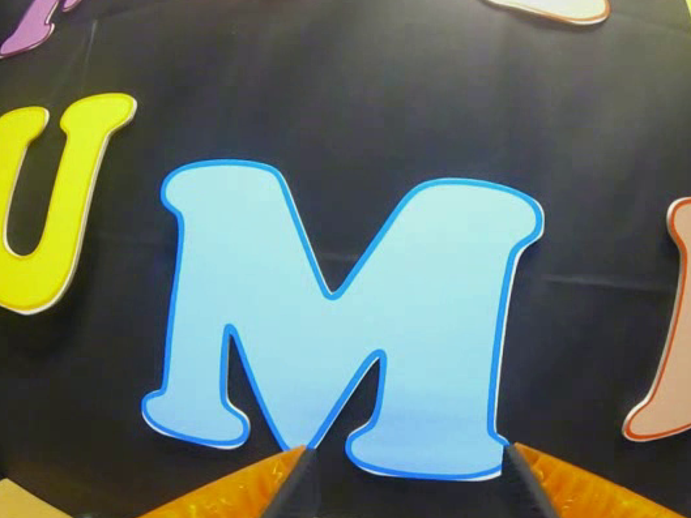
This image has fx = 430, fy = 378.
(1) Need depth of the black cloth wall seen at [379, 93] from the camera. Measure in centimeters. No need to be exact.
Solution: 36 centimeters
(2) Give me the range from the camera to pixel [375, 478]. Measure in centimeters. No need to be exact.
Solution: 32 centimeters
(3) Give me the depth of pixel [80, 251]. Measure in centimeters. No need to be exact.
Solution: 38 centimeters
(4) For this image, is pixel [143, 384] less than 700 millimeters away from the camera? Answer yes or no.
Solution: yes
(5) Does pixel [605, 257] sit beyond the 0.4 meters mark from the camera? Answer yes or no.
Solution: no
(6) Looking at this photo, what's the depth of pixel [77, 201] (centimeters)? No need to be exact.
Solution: 39 centimeters
